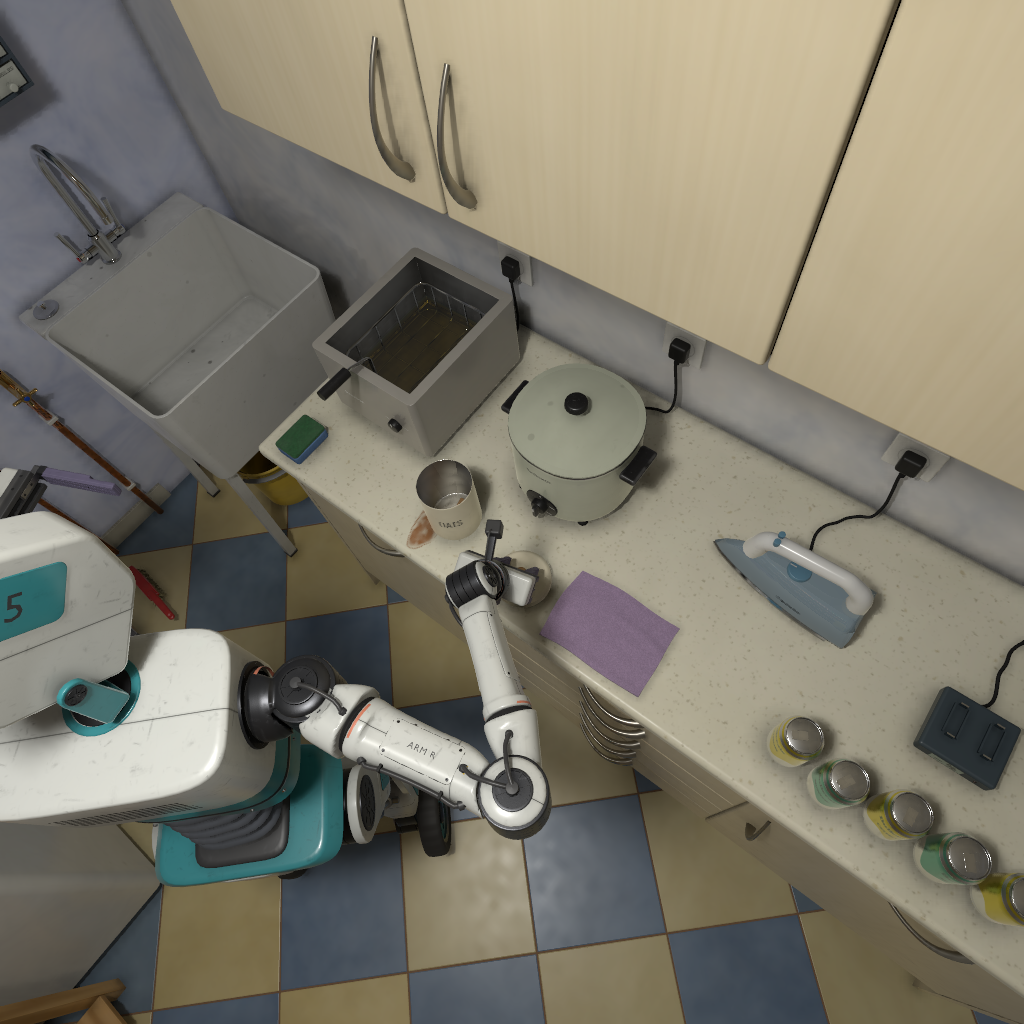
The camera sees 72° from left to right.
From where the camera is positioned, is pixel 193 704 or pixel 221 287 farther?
pixel 221 287

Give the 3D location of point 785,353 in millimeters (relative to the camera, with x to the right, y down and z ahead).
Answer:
(280, -162, 714)

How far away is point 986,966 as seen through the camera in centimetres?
100.0

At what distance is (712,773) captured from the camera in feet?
3.780

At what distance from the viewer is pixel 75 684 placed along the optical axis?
0.772m

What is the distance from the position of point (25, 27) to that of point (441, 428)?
1.284m

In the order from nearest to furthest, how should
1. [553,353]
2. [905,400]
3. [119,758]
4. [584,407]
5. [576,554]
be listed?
[905,400], [119,758], [584,407], [576,554], [553,353]

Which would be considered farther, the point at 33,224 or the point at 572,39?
the point at 33,224

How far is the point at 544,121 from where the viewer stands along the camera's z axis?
0.680m

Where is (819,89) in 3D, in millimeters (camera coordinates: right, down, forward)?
(220, -303, 499)

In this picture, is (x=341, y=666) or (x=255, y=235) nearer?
(x=255, y=235)

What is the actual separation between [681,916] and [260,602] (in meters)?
1.569

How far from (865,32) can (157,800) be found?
3.304ft

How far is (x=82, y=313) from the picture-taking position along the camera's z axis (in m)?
1.830

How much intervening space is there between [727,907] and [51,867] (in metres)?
1.629

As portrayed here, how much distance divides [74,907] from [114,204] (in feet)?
5.805

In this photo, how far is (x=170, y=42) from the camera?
64.77 inches

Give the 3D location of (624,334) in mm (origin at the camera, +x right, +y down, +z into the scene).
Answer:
(228, -359, 1410)

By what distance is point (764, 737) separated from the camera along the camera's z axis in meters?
1.161

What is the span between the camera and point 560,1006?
1.747 metres

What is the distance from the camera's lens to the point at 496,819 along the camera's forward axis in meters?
0.809

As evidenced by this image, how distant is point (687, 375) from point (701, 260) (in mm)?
713

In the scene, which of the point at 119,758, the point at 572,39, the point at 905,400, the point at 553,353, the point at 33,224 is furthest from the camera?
the point at 33,224
